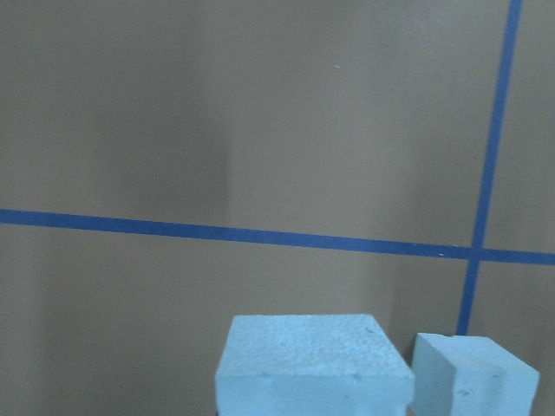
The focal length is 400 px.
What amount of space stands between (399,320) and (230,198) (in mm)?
165

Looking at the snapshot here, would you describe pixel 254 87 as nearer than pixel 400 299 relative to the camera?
Yes

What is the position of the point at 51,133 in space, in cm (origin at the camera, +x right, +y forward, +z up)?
(-15.5, 27.6, 5.3)

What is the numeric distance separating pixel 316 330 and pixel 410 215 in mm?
186

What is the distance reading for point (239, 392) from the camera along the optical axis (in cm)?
12.4

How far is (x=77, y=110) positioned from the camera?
276mm

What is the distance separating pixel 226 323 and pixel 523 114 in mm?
279

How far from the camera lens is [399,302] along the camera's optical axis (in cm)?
31.8

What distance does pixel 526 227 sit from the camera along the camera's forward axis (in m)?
0.32

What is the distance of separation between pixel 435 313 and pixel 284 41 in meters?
0.24

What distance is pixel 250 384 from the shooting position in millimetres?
124

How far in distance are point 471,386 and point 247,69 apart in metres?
0.26

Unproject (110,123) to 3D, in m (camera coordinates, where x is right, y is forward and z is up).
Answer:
(-0.116, 0.279, 0.060)

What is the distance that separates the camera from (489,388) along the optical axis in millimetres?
263

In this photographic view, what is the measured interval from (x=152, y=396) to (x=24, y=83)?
0.793 feet

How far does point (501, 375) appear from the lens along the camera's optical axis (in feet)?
0.86

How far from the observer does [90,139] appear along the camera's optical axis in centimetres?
27.9

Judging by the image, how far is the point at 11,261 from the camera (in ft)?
0.93

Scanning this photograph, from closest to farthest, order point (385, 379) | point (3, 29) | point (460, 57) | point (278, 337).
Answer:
point (385, 379)
point (278, 337)
point (3, 29)
point (460, 57)

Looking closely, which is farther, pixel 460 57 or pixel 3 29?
pixel 460 57

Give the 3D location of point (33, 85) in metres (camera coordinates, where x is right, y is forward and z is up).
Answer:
(-0.165, 0.271, 0.084)

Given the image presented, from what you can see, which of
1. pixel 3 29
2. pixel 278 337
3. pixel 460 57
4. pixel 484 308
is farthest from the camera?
pixel 484 308

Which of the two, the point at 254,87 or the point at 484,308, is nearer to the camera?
the point at 254,87
